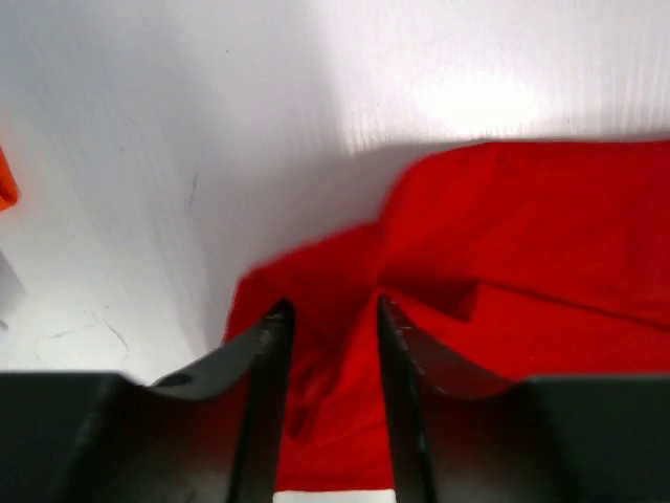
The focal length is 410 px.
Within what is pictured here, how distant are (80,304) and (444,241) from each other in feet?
0.567

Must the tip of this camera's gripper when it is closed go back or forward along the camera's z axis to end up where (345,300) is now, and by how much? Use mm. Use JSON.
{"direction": "forward", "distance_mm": 29}

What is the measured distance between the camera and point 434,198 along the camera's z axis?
175 mm

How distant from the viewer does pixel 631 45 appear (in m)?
0.170

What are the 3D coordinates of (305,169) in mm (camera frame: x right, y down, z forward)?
(-15, -37, 178)

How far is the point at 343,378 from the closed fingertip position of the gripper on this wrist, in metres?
0.052

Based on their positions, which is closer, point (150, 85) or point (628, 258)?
point (150, 85)

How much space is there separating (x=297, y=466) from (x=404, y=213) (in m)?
0.149

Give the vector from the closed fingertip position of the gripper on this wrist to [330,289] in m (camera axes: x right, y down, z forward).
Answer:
(-0.002, -0.003, 0.027)

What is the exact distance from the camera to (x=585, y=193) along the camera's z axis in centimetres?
18.5

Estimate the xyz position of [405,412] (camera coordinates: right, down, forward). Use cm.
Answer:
(1.4, 3.2, 8.4)

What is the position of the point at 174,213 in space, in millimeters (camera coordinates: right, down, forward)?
(-72, -18, 180)

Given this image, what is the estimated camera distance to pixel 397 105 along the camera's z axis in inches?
6.72

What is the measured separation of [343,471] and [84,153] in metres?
0.204

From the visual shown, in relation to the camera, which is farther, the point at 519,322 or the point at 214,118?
the point at 519,322

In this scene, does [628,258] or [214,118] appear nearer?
[214,118]

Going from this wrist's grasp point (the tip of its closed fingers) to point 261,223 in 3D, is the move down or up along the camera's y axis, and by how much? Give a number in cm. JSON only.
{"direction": "up", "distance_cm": 3.2}

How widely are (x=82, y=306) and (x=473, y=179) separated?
0.190m

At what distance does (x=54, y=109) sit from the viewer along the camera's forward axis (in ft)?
0.520

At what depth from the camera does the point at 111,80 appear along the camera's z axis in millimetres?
156

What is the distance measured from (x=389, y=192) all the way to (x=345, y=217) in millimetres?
23

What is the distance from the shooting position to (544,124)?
0.590 feet

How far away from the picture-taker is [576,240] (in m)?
0.190

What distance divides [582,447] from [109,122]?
18.5cm

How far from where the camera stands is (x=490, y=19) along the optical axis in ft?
0.528

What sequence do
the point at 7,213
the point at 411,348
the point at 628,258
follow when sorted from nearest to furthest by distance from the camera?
the point at 411,348, the point at 7,213, the point at 628,258

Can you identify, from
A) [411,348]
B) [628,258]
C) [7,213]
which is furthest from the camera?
[628,258]
